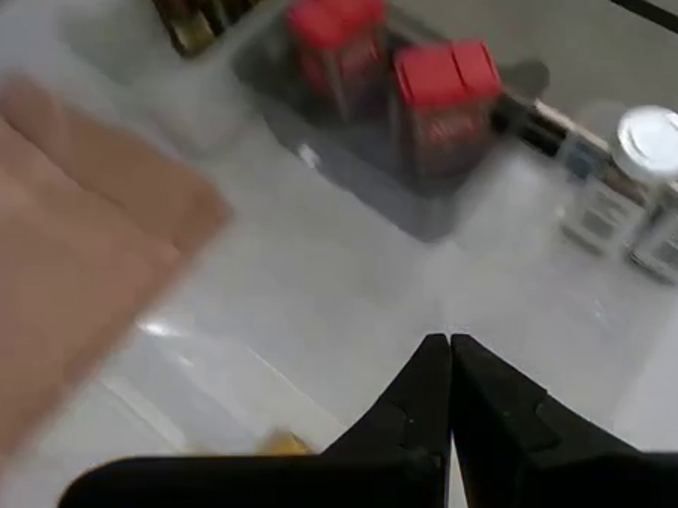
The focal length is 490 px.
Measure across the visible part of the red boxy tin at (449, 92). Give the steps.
Real span ≈ 10.0 cm
Endpoints: (449, 44), (449, 173)
Apparent span = 173 - 44 = 129 px
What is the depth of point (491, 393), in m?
0.075
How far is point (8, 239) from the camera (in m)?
0.364
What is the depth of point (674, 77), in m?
1.488
